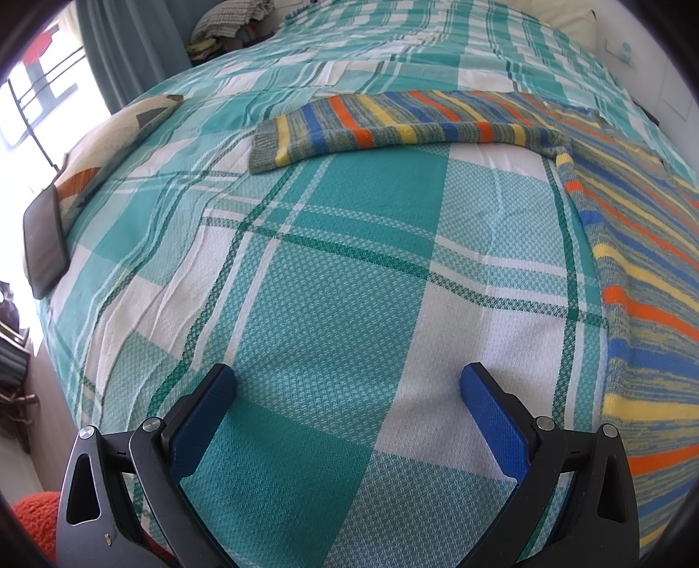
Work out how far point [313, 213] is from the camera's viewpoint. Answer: Depth: 14.2 cm.
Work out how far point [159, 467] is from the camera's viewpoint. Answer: Depth: 4.6 cm.
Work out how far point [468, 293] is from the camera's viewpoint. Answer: Depth: 10.8 cm.
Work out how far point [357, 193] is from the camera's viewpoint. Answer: Depth: 14.5 cm.
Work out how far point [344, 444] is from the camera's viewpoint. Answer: Depth: 8.9 cm.
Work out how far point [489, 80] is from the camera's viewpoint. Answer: Depth: 21.9 cm.
